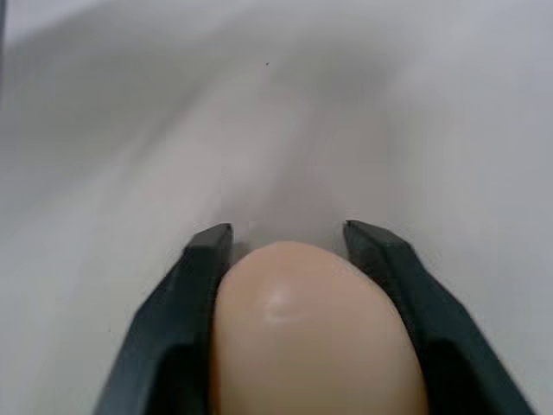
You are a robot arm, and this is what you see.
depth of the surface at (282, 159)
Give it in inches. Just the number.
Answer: 4.6
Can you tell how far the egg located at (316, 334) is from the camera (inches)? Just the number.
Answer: 2.4
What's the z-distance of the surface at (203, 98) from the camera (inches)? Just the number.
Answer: 5.4
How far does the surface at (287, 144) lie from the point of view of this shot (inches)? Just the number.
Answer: 4.8
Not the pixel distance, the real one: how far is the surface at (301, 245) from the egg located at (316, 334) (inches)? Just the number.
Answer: 0.7
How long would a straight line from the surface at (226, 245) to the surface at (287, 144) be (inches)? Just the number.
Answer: 2.0
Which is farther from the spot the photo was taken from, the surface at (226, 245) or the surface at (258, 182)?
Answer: surface at (258, 182)
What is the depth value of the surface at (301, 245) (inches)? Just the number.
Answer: 2.9
